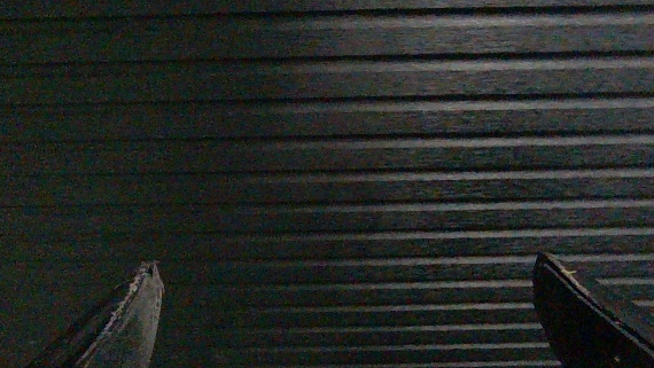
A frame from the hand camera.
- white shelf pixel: Not in view.
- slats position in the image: column 304, row 110
